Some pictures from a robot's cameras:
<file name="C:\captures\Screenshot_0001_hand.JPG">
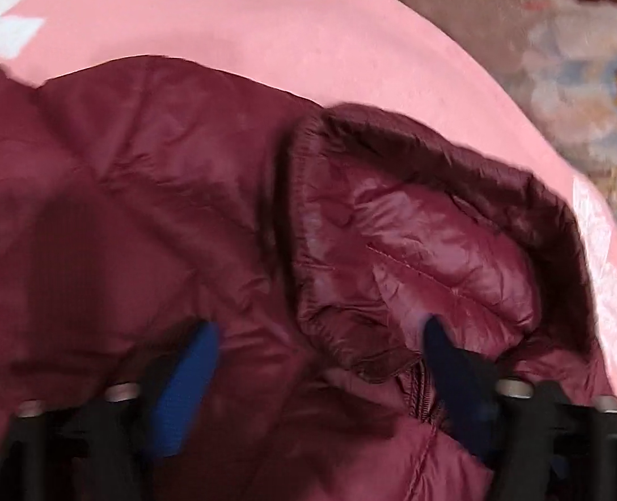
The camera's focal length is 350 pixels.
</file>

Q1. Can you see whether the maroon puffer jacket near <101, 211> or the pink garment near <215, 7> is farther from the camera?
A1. The pink garment.

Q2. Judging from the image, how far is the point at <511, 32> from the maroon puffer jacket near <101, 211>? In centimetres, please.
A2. About 33.6 centimeters.

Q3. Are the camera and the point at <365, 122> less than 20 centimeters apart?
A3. Yes.

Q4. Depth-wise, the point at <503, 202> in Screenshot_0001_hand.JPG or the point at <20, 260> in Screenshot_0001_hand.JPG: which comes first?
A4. The point at <20, 260> in Screenshot_0001_hand.JPG.

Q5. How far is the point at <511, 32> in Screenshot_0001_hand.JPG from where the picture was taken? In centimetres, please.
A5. About 22.8 centimeters.

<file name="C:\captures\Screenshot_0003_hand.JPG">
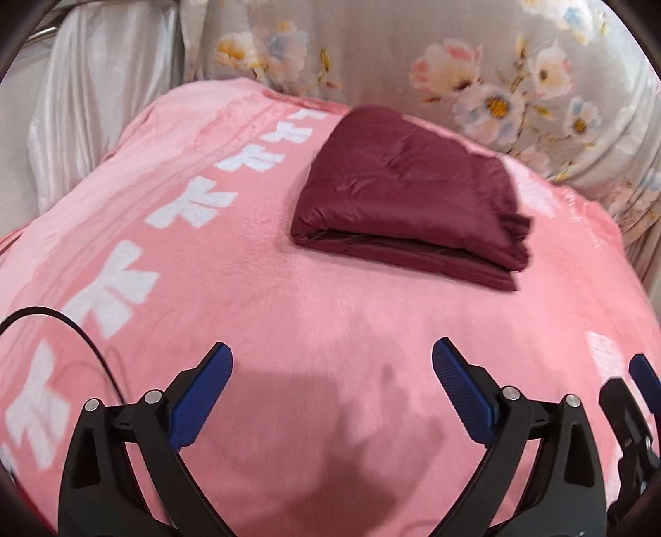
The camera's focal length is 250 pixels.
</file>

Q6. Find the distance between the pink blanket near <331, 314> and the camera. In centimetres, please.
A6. About 20.0 centimeters.

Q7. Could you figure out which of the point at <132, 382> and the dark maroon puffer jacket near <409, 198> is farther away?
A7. The dark maroon puffer jacket near <409, 198>.

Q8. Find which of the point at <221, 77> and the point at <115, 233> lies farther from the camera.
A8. The point at <221, 77>.

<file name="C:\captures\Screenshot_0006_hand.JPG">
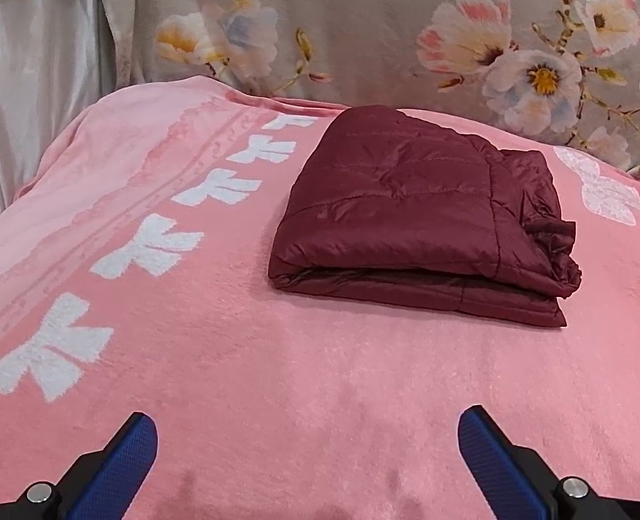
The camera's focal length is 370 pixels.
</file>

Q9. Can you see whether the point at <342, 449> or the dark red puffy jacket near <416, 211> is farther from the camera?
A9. The dark red puffy jacket near <416, 211>.

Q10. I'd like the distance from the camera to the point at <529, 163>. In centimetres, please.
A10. About 34.2 centimeters.

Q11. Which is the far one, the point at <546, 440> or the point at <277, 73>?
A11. The point at <277, 73>.

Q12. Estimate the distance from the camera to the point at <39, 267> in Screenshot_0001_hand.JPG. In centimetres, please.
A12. About 9.9 centimeters.

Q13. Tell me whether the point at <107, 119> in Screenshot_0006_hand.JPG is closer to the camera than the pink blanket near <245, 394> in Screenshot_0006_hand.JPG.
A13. No.

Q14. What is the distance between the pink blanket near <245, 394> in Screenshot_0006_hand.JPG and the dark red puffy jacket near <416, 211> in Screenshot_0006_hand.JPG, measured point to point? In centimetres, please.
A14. About 18.4 centimeters.

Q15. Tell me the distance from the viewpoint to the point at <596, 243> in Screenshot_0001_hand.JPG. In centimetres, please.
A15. About 31.2 centimeters.

